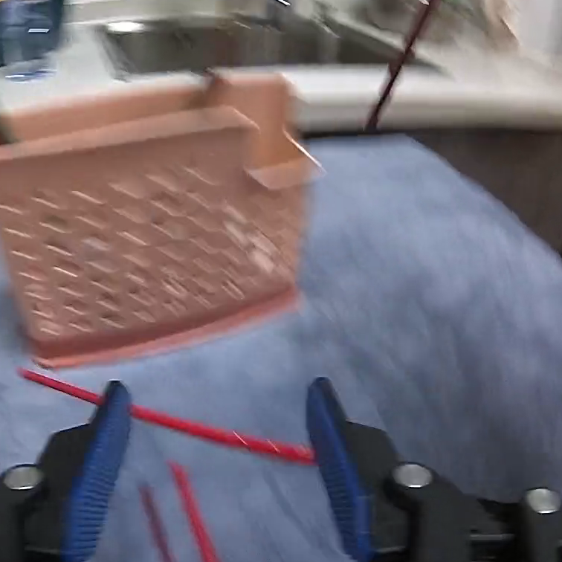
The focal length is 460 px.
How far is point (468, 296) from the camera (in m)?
0.307
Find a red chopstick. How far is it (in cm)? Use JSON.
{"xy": [291, 453], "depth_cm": 22.3}
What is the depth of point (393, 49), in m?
0.793
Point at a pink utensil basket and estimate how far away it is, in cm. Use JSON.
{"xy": [150, 221], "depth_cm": 22.5}
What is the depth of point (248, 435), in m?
0.232
